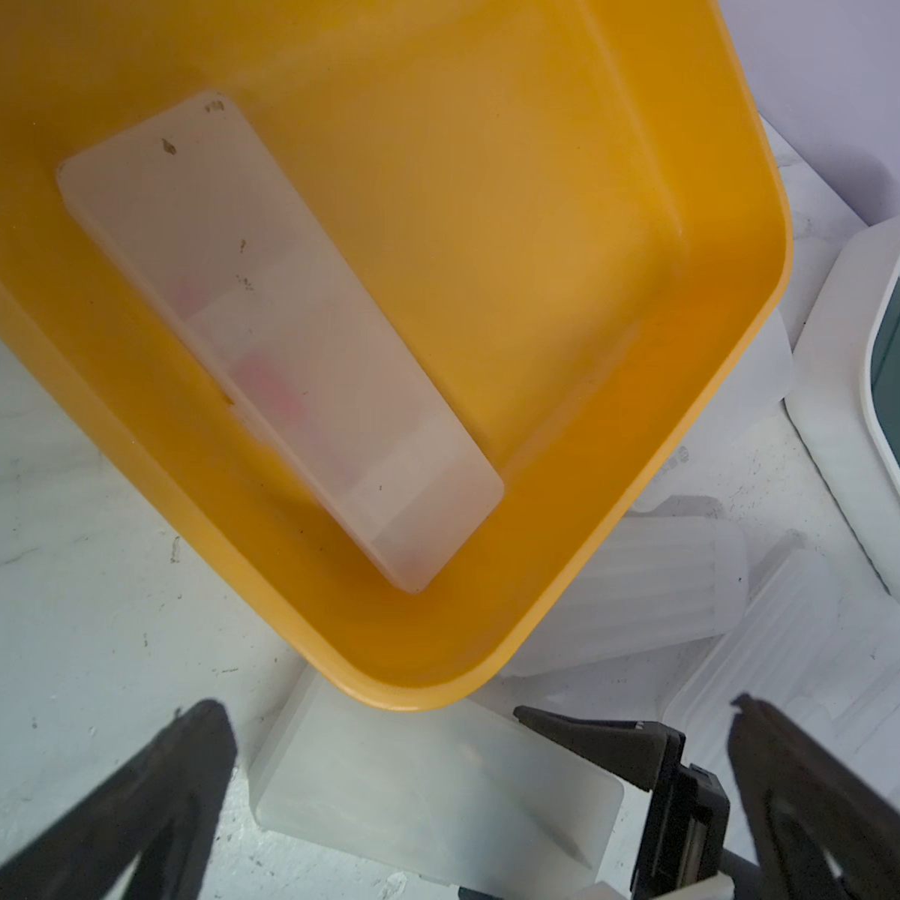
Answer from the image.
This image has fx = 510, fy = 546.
lateral correction for the yellow box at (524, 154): Right
the yellow box along-axis offset from fingertips: 0.273 m
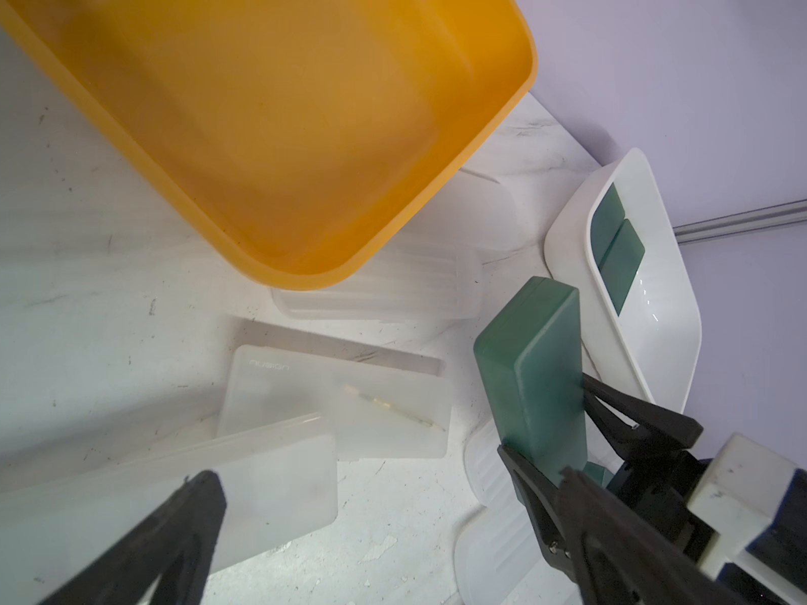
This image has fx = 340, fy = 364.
lateral correction for the green case at (527, 347): Right
the green case at (527, 347) along-axis offset from fingertips: 0.095 m
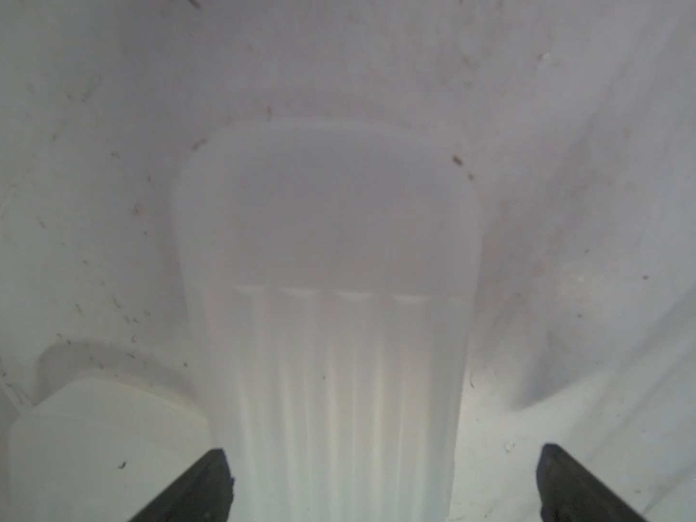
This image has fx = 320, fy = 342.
lateral correction for the ribbed frosted case at (325, 220): Left
the ribbed frosted case at (325, 220) along-axis offset from fingertips: 0.029 m
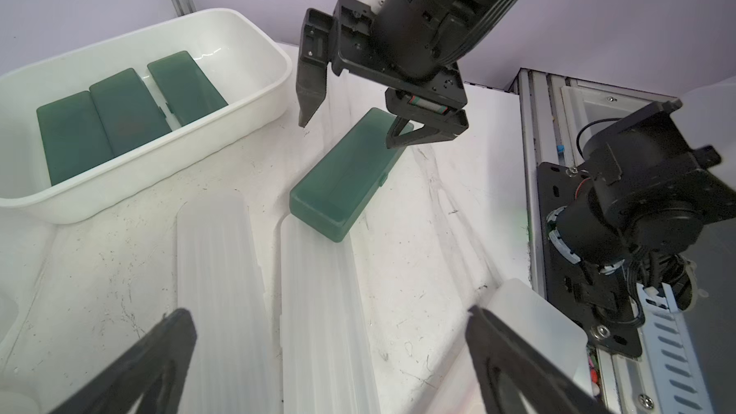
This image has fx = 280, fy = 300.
the green case at (332, 194) along-axis offset from fingertips: 0.188 m
